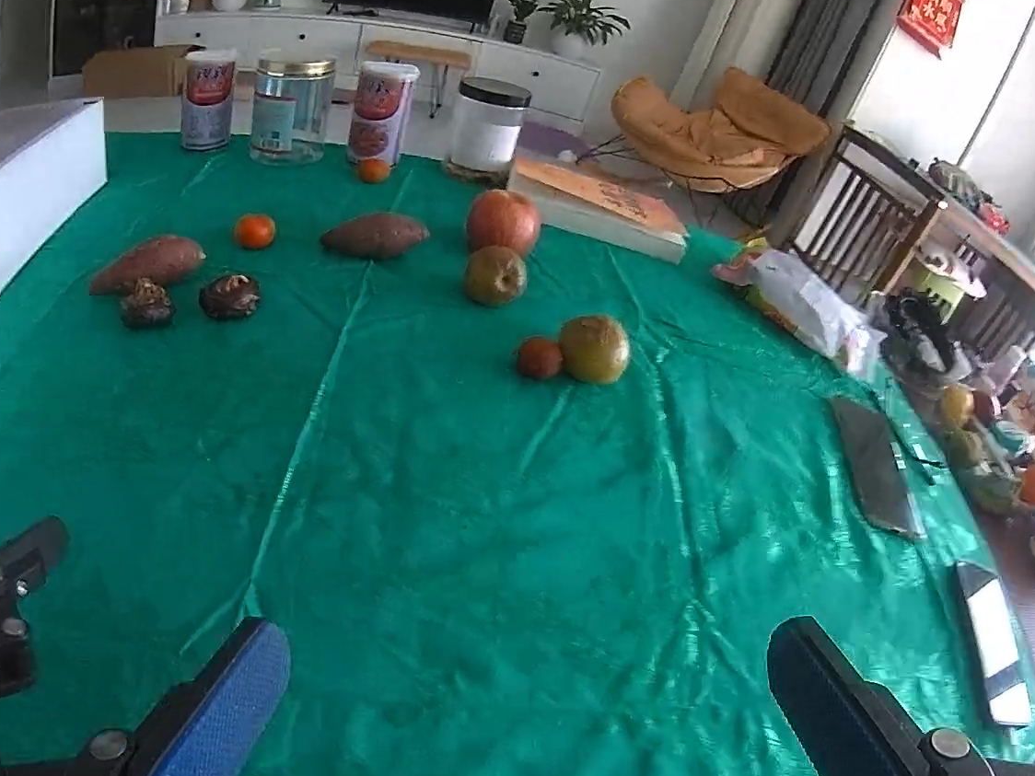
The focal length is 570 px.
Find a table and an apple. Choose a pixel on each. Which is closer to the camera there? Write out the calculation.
Table: pixel (517, 561), depth ≈ 29.4 cm
Apple: pixel (504, 222), depth ≈ 45.6 cm
Compare the depths: 29.4 < 45.6
Closer: table
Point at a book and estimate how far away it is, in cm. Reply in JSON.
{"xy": [600, 206], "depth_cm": 57.8}
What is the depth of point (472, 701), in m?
0.238
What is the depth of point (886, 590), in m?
0.356
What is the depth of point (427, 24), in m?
2.173
